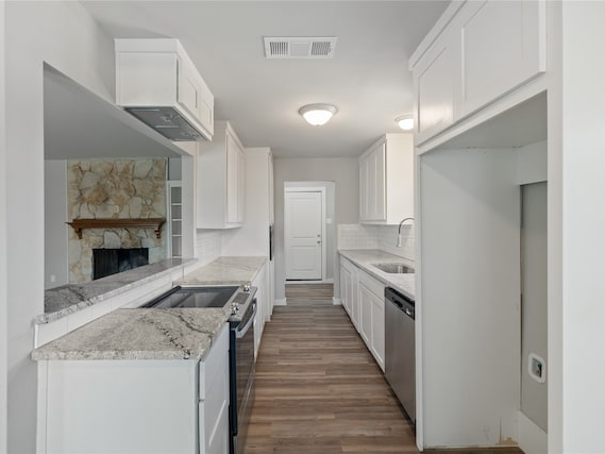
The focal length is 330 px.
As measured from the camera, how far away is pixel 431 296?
198cm

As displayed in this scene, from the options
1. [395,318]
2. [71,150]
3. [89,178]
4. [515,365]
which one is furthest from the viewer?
[89,178]

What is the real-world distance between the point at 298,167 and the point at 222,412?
4.18m

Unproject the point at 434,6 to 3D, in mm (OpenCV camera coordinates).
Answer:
(614, -1029, 1576)

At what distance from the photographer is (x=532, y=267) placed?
197cm

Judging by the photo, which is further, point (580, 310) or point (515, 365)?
point (515, 365)

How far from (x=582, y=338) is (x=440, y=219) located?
110cm

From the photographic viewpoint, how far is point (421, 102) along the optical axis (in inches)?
76.4

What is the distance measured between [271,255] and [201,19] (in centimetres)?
337

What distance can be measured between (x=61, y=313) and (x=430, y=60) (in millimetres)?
2104

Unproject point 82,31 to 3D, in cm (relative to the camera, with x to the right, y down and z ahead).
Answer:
(-102, -91, 150)

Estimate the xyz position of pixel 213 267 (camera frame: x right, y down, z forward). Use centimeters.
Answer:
(-94, 42, 344)

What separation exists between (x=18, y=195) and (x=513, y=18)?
5.85 feet

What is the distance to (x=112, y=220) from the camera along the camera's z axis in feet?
18.4

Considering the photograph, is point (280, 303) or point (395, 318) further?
point (280, 303)

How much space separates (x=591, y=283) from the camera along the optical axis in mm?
948

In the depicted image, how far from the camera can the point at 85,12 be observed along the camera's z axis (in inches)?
59.8

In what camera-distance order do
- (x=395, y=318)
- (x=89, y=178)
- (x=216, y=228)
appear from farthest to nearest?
(x=89, y=178) → (x=216, y=228) → (x=395, y=318)

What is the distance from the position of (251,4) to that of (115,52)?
0.82 meters

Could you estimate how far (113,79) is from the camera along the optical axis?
175 centimetres

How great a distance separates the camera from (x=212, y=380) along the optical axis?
1.32 m

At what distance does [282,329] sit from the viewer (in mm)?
4130

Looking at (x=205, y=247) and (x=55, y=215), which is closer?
(x=205, y=247)
